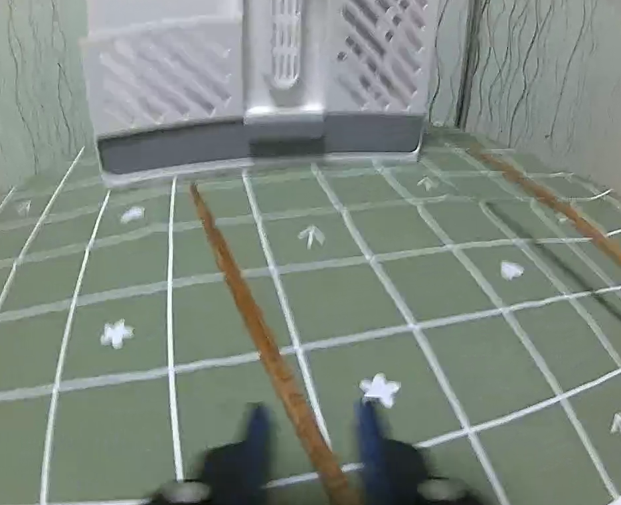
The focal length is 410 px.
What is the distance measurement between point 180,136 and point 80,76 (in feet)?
1.595

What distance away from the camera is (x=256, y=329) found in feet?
0.514

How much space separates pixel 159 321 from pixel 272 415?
0.066m

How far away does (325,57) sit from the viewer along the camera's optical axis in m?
0.251

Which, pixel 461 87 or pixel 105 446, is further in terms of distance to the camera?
pixel 461 87

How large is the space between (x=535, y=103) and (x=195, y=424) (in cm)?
70.4

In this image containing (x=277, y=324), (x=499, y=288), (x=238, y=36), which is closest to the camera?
(x=277, y=324)

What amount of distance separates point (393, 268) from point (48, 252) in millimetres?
192

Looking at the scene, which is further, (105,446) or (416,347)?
(416,347)

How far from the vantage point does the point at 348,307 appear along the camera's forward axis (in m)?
0.171

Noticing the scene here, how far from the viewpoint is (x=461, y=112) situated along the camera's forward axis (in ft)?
2.024

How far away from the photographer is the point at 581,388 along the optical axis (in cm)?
13.8

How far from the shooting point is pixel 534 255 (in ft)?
0.700

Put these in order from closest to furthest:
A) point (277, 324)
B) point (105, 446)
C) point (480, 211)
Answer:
point (105, 446)
point (277, 324)
point (480, 211)

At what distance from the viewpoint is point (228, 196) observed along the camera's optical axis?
25.0cm

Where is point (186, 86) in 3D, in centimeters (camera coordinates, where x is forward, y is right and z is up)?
(24.0, -7.8, 10.9)

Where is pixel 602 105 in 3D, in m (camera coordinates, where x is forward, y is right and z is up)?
(0.577, 0.527, 0.296)

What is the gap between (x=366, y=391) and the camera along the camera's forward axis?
13.6 cm

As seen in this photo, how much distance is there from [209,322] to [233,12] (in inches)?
7.60

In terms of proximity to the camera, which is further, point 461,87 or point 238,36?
point 461,87

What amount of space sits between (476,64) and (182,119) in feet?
1.669

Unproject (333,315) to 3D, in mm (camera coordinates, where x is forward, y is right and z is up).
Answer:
(166, 9, -26)

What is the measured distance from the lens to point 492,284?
18.9 cm
